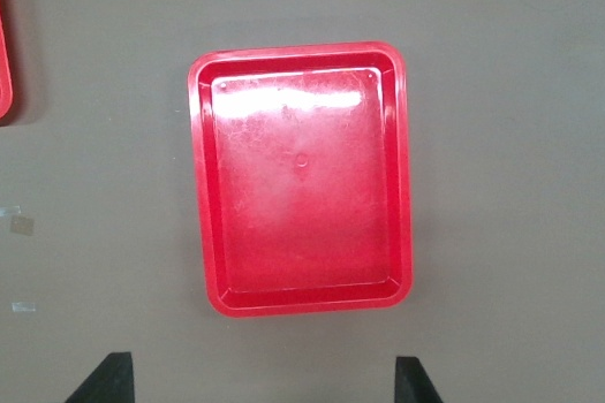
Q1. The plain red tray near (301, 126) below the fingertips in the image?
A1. no

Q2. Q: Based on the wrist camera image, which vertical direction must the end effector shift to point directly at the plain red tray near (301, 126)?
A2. up

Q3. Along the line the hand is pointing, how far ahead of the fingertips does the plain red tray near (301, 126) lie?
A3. 0.427 metres

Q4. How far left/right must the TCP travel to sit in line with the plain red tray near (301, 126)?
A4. right by 0.019 metres

